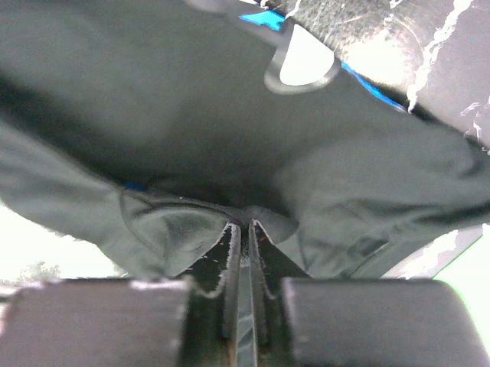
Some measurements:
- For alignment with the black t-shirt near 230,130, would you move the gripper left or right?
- left
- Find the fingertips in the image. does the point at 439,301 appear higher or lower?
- lower
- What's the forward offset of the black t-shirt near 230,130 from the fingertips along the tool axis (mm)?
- approx. 85 millimetres
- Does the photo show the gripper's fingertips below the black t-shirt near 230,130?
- yes
